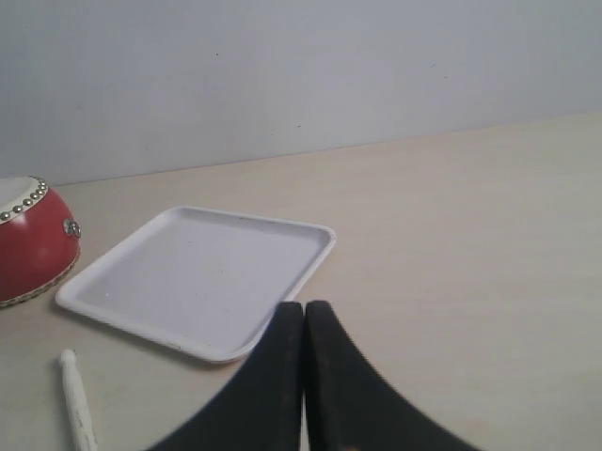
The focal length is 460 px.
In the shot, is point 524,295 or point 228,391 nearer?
point 228,391

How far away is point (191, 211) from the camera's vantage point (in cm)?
61.6

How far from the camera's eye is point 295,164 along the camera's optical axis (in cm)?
68.8

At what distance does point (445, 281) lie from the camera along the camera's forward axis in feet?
1.36

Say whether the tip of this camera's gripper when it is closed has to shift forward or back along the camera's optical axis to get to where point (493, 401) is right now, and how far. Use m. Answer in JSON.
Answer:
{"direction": "forward", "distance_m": 0.188}

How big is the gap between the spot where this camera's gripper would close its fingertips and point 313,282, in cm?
32.8

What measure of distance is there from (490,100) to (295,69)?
10.67 inches

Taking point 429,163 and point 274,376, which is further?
point 429,163

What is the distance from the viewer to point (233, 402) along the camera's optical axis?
0.07m

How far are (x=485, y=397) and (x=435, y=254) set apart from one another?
159mm

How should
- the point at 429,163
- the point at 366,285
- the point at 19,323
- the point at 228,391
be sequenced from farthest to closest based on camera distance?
the point at 429,163 > the point at 19,323 > the point at 366,285 > the point at 228,391

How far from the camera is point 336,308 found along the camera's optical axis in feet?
1.34

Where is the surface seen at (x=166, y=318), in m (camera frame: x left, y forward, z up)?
(0.127, 0.442, -0.107)

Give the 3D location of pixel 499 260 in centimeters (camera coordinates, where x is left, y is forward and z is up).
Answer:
(-18.2, 42.4, -4.9)

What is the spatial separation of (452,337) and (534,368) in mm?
58

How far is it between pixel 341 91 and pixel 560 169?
294 millimetres

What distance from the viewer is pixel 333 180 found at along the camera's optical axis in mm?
621

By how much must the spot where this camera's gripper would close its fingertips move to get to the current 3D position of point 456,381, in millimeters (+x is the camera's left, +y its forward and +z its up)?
(-108, 205, -88)

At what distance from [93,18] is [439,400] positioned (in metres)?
0.64

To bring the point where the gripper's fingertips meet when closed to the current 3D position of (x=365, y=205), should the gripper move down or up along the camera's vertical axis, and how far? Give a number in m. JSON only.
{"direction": "up", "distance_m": 0.035}

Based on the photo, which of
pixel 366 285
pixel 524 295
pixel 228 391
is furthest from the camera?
pixel 366 285

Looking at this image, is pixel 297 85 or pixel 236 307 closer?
pixel 236 307

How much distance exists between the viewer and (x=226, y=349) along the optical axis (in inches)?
15.44

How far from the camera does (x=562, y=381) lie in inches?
12.25

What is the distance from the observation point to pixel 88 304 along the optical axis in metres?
0.48

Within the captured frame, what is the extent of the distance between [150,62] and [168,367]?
457 mm

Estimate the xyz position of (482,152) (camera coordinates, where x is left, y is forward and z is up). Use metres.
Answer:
(-0.238, 0.609, 0.071)
